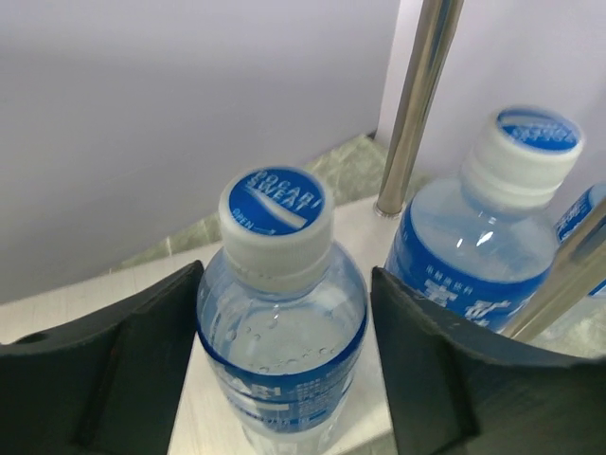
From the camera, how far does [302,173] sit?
99 mm

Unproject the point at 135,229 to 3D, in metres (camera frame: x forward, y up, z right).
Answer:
(0.402, 0.000, -0.180)

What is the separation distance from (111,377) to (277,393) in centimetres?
5.5

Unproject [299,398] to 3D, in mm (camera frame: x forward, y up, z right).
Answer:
(123, -56, -1)

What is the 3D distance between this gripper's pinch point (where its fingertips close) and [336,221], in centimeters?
22.2

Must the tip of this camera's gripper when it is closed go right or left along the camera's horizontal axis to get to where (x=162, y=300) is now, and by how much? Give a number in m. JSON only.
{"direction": "left", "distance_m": 0.034}

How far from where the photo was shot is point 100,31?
27.3 centimetres

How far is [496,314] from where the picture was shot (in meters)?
0.15

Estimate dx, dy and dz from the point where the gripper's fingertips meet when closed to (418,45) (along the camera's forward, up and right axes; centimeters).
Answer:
(10.0, 14.2, 8.5)

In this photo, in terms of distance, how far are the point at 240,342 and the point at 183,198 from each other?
1.097 feet

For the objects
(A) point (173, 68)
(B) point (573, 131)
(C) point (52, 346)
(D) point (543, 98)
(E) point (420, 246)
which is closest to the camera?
(C) point (52, 346)

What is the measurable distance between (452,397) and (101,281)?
1.051ft

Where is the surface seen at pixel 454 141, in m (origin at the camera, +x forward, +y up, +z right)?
(0.487, 0.116, 0.202)

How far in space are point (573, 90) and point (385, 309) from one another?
366mm

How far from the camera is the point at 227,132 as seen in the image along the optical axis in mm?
407

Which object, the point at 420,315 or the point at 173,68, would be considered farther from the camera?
the point at 173,68

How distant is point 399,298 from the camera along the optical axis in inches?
4.32

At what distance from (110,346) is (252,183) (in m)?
0.05

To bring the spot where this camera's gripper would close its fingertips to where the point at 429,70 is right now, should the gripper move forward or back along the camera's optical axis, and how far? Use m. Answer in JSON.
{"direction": "forward", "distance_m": 0.106}

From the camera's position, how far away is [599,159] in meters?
0.37

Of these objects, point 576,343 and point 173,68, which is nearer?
point 173,68

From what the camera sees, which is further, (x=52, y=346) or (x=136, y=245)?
(x=136, y=245)

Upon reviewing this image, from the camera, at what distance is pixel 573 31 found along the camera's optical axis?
33.4 cm

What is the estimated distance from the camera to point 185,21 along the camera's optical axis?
0.31 meters

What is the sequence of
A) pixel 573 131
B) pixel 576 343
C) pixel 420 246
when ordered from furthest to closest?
pixel 576 343 → pixel 420 246 → pixel 573 131

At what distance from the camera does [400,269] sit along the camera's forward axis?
0.16 metres

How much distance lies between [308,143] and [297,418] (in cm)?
41.2
